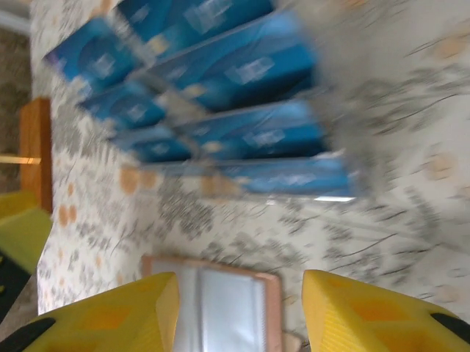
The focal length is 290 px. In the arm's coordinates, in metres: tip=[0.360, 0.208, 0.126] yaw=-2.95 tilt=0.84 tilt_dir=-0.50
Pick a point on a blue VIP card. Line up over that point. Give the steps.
Blue VIP card: at (261, 62)
Spot straight below the gripper: (355, 238)
Offset right in the picture ≈ -0.011 m
Offset up in the picture ≈ 0.088 m
Picture right, in the arm's axes = (cos(yaw), sin(yaw)) = (cos(-2.95), sin(-2.95)) = (-0.982, -0.190)
Picture up, in the arm's axes = (-sin(yaw), cos(yaw)) = (0.190, -0.982)
Move = offset right · picture right + offset up · picture up = -0.011 · (-0.982, -0.190) + 0.088 · (0.190, -0.982) = (0.028, -0.084) m
Target = tip + move = (0.360, 0.208) + (0.028, -0.084) = (0.388, 0.124) m
Length of the move = √(0.028² + (-0.084)²) = 0.089 m
Lined up to begin with (within 0.02 m)? 0.089 ≥ 0.02, so no
